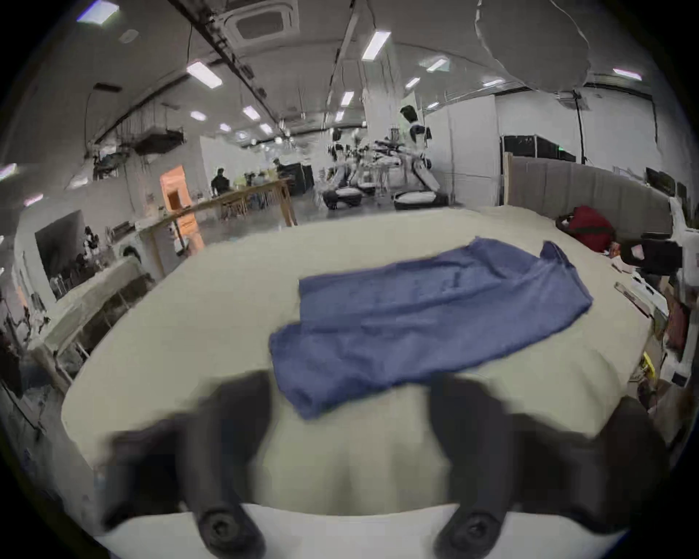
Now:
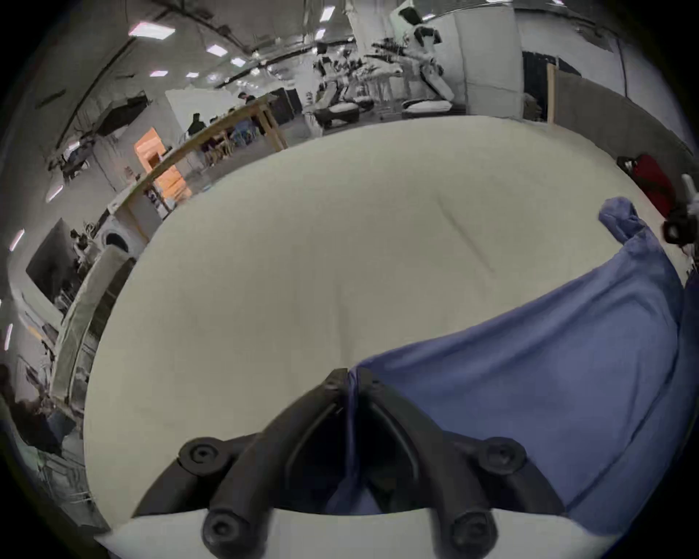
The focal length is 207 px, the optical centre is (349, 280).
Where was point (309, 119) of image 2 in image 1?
[318, 199]
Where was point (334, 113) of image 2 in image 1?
[339, 196]
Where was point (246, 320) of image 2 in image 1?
[266, 300]
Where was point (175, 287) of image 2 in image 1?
[213, 288]
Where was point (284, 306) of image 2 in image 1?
[288, 296]
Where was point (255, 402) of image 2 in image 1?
[265, 327]
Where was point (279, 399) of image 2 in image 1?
[278, 324]
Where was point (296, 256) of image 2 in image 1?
[297, 279]
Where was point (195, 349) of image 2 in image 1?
[230, 312]
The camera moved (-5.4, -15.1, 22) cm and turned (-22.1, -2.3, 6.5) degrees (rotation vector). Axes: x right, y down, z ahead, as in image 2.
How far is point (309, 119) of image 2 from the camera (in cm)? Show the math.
In image 1: (318, 199)
Lens distortion: too large to triangulate
Depth ≈ 269.0 cm
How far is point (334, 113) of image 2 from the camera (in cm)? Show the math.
In image 1: (339, 196)
Lens distortion: too large to triangulate
Depth ≈ 246.5 cm
